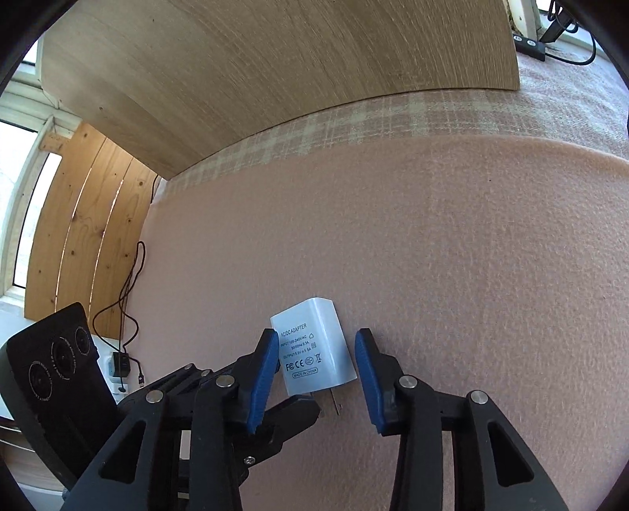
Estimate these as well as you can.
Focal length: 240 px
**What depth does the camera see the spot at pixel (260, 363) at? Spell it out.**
Eighty-nine millimetres.

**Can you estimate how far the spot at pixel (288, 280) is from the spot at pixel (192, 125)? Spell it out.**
Two hundred forty-four millimetres.

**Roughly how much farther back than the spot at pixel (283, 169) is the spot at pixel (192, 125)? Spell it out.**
Forty-one millimetres.

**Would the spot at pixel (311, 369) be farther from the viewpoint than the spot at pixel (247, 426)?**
Yes.

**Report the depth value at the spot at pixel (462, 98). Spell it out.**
One hundred thirteen millimetres.

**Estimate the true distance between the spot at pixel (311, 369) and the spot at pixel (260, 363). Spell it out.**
Thirty-three millimetres.

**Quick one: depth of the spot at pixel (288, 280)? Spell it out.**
One hundred sixty-three millimetres.

